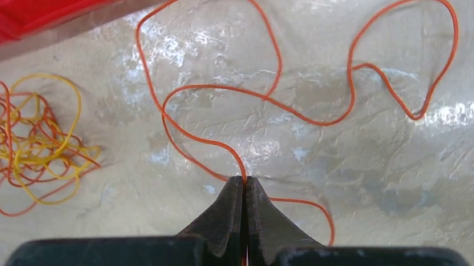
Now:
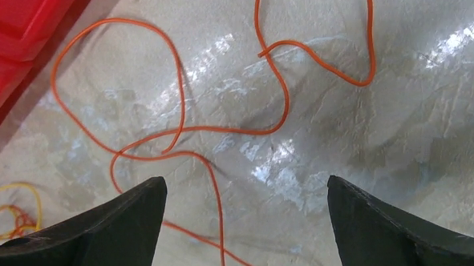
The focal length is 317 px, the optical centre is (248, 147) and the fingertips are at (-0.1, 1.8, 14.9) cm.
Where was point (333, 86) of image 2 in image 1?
[390, 109]
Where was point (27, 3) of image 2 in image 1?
out of view
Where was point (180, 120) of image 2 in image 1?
[253, 85]
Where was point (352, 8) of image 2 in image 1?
[431, 60]
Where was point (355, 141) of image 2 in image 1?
[385, 156]
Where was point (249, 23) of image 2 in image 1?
[351, 36]
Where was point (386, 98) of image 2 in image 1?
[423, 134]
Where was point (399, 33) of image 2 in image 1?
[454, 92]
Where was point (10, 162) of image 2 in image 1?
[63, 55]
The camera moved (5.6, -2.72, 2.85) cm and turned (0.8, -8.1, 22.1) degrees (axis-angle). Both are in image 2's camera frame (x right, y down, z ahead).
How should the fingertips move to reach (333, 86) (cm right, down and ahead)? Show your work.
In image 1: (390, 109)
Lens distortion: small
With the camera's turn undone = (390, 109) rotated by (-0.8, 8.1, -22.1) degrees = (420, 48)
Shift in x = 420 - 333 = 87 px
Pixels from centre = 420 - 248 = 172 px
Depth = (focal length × move right - pixels from centre × move ahead) / shift = (317 × 5.6 - 172 × 2.85) / 87 = (1775.2 - 490.2) / 87 = 1285 / 87 = 14.8 cm
Right of the camera = (x - centre x) × depth / focal length = (333 - 248) × 14.8 / 317 = 4.0 cm
Down from the camera = (y - centre y) × depth / focal length = (86 - 147) × 14.8 / 317 = -2.8 cm
Offset = (right, down, depth) - fingertips = (4.0, -2.8, 14.8) - (-0.1, 1.8, 14.9) = (4.1, -4.6, -0.1) cm
Between the fingers? no
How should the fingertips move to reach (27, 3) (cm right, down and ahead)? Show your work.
In image 1: out of view, so can't triangulate
Depth ≈ 13.4 cm
Right of the camera ≈ -9.5 cm
Down from the camera ≈ -6.2 cm
Offset = (right, down, depth) - fingertips = (-9.5, -6.2, 13.4) - (-0.1, 1.8, 14.9) = (-9.4, -8.0, -1.5) cm
Between the fingers? no
